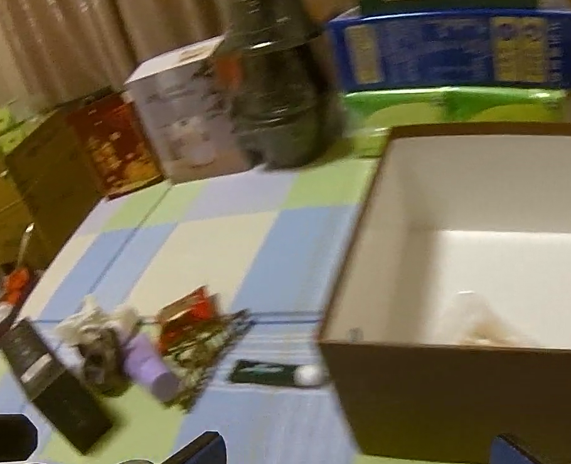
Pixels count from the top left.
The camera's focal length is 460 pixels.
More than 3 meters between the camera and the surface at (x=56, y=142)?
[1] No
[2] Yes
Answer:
[1] No
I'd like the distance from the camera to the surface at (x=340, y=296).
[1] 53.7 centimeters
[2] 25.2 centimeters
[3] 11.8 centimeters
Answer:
[2] 25.2 centimeters
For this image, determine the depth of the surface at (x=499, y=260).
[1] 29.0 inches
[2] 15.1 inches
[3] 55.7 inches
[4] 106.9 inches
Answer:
[2] 15.1 inches
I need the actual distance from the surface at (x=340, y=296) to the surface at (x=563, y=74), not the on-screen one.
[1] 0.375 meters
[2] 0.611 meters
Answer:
[1] 0.375 meters
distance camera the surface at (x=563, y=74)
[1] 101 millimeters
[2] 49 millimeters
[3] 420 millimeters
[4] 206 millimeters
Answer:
[3] 420 millimeters
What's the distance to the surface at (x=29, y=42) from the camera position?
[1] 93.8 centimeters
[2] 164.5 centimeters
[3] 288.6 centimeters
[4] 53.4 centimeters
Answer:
[2] 164.5 centimeters
